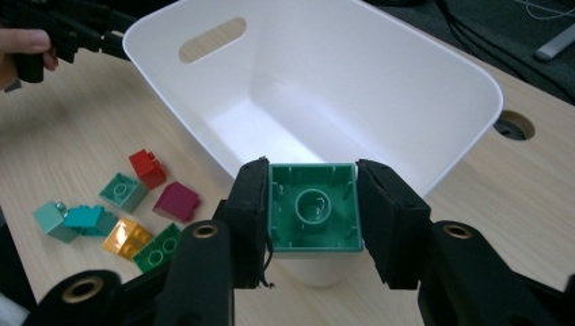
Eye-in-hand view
is the pink block at pixel (178, 200) thinner than 6 cm across
=> yep
What's the range from the camera to the green block at pixel (125, 192), in centimeters?
=> 30.6 cm from the camera.
I need the width of the green block at pixel (125, 192). I need it in centimeters.
=> Looks like 3.9 cm.
The orange hollow brick at pixel (128, 238) less wide than 5 cm?
=> yep
